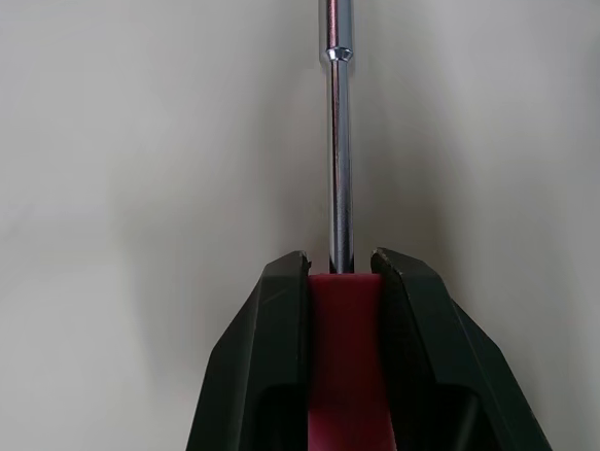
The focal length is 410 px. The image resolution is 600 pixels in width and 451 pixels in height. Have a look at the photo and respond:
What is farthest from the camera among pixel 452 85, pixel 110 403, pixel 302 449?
pixel 452 85

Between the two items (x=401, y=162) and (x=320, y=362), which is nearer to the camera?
(x=320, y=362)

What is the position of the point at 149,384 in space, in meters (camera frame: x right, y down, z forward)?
(-0.037, 0.039, 0.099)

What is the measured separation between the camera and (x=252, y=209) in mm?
106

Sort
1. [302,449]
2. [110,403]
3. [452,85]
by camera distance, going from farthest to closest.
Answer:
[452,85]
[110,403]
[302,449]

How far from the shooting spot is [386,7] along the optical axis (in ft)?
0.39

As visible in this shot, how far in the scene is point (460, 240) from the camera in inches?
4.54

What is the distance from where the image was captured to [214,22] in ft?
0.36

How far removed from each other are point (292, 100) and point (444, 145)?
0.05 m

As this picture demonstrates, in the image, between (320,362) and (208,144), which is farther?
(208,144)

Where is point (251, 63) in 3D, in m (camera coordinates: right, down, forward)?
(-0.013, -0.043, 0.109)

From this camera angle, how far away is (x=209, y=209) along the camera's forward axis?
105 millimetres

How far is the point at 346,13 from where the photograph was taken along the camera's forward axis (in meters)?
0.10

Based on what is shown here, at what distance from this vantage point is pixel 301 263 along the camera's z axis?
0.09 metres

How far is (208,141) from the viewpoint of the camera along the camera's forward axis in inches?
4.18

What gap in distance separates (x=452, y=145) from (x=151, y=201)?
0.09 meters

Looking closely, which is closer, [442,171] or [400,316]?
[400,316]

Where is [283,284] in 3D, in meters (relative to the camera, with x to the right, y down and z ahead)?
(-0.003, 0.011, 0.075)

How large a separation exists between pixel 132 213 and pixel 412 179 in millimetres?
75

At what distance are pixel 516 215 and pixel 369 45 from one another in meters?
0.07

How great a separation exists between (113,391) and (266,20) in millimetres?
103

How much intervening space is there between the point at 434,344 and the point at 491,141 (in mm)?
82

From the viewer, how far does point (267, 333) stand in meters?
0.07
